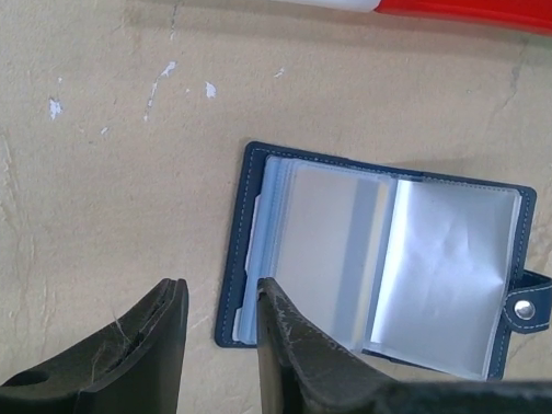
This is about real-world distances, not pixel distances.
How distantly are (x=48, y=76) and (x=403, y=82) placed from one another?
181mm

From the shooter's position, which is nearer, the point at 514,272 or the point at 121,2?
the point at 121,2

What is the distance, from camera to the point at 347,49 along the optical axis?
9.81 inches

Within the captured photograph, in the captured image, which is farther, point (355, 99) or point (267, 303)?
point (355, 99)

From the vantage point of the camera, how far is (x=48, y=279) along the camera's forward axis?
206 mm

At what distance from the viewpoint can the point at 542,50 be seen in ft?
0.97

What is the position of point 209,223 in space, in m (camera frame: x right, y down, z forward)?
(-0.033, 0.008, 0.231)

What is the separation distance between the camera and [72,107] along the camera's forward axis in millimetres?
204

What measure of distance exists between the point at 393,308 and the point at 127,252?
143 mm

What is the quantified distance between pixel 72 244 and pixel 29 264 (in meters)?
0.02

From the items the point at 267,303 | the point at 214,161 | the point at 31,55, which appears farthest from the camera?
the point at 214,161

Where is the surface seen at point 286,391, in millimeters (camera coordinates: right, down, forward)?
(1, 26, 66)

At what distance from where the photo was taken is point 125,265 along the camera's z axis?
21.8 cm

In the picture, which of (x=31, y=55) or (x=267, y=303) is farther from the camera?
(x=31, y=55)

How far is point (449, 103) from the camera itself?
0.28 meters

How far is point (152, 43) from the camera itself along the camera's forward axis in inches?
8.41

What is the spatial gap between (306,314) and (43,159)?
0.15m

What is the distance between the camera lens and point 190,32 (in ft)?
0.72

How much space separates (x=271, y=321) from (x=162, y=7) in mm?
169

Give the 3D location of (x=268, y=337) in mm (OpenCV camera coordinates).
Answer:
(-2, 27, 95)

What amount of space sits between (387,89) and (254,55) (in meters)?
0.08

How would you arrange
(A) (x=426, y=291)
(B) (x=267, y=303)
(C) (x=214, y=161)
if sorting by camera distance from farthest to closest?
(A) (x=426, y=291) → (C) (x=214, y=161) → (B) (x=267, y=303)

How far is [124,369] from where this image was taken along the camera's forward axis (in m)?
0.07
